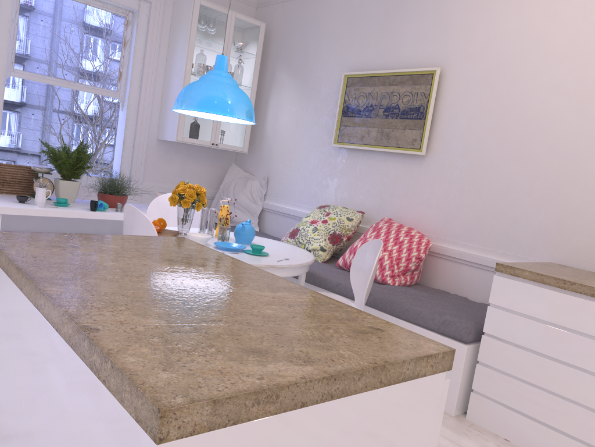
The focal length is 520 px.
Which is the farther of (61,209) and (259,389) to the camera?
(61,209)

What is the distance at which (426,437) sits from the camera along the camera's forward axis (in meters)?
1.04

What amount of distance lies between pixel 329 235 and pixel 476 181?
1.15m

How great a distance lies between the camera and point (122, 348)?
0.79 m

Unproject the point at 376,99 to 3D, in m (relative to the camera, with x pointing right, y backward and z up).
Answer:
(0.63, -4.11, 0.99)

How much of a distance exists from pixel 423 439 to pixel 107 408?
2.05 ft

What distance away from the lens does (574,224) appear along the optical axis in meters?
3.01

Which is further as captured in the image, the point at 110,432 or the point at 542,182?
the point at 542,182

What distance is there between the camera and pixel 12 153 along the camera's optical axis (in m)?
7.24

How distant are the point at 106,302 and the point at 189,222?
7.58ft

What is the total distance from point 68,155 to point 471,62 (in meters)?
3.08

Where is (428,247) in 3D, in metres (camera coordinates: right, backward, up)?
(0.90, -3.54, -0.17)

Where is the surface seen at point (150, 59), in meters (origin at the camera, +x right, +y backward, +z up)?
(-1.39, -4.87, 1.55)

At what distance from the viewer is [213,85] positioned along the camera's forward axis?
3.23 m

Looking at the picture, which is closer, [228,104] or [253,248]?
[253,248]

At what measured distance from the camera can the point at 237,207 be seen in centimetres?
525

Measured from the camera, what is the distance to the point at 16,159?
7.29 meters

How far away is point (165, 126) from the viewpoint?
4.93 metres

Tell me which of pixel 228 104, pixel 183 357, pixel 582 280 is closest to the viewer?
pixel 183 357

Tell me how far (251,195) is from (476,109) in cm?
247

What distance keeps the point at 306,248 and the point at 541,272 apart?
1.86m

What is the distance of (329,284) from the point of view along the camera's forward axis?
3415 mm

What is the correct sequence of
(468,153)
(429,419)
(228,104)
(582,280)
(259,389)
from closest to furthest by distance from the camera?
(259,389) < (429,419) < (582,280) < (228,104) < (468,153)
